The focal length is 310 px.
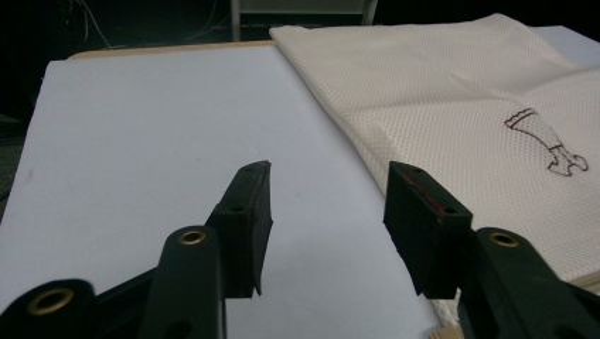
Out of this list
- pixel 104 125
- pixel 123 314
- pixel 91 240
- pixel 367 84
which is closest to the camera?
pixel 123 314

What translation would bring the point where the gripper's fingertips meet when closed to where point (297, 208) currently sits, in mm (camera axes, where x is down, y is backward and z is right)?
(19, -99, -11)

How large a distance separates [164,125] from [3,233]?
122 mm

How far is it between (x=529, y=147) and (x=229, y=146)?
26.8cm

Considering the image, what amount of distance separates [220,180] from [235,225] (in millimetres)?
154

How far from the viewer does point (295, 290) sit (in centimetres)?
17.4

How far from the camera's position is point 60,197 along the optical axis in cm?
19.8

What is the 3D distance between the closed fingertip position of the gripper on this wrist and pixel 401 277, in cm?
10.6

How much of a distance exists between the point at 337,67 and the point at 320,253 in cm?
23.0

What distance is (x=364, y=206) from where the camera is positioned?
0.721 ft

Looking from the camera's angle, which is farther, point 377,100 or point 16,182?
point 377,100

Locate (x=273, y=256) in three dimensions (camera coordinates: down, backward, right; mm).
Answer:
(53, -187, -16)

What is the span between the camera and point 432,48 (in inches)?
16.23

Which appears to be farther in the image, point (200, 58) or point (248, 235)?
point (200, 58)

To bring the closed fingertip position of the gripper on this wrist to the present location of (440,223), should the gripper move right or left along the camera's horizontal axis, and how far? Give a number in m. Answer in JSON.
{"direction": "right", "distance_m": 0.024}

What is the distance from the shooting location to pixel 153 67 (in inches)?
12.26

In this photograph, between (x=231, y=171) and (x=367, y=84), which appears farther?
(x=367, y=84)

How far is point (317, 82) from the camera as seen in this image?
1.031 ft

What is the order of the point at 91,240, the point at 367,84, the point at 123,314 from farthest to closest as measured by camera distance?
the point at 367,84 → the point at 91,240 → the point at 123,314

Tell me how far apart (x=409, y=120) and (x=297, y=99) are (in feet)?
0.349

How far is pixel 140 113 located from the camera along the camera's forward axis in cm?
26.0

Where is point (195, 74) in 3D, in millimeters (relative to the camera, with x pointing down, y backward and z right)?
(-97, -311, -106)

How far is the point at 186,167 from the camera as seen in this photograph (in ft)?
0.742

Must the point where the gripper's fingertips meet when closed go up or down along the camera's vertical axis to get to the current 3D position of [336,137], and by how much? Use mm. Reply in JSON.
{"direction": "up", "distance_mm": 35}

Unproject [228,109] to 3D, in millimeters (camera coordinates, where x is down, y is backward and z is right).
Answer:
(-55, -278, -65)

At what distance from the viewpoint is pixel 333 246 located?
19.6 cm

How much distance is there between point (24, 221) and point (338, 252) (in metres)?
0.193
